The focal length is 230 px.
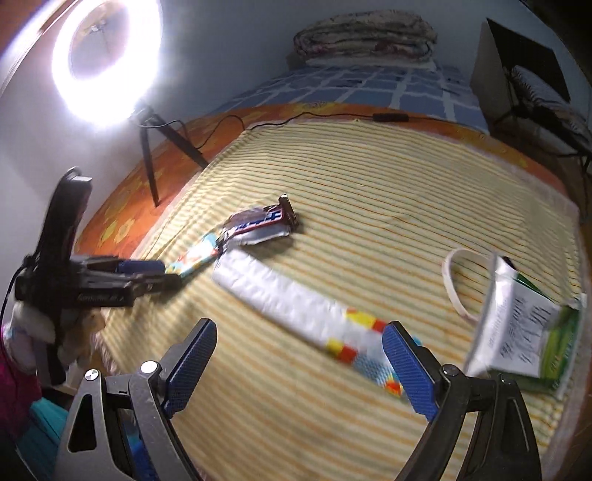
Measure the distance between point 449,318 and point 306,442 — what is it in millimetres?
144

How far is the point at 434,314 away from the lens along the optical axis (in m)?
0.153

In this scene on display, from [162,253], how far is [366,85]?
748 millimetres

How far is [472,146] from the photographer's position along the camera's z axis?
236 millimetres

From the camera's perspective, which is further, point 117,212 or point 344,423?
point 117,212

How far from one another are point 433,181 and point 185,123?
2.981ft

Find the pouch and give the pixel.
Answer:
(518, 333)

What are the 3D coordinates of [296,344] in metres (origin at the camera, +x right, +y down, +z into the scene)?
(-0.001, 0.067, 0.169)

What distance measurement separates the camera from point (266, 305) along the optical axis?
0.600ft

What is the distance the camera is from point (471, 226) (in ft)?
0.596

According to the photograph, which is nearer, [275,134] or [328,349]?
[328,349]

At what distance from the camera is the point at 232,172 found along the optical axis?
32.0cm

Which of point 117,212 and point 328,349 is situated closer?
point 328,349

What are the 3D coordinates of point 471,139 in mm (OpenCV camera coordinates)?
(317, -217, 284)

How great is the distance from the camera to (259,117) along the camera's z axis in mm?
477

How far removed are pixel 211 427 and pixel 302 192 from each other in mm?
258

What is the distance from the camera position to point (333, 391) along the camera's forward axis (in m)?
0.143

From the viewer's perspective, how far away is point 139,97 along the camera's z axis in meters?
0.244
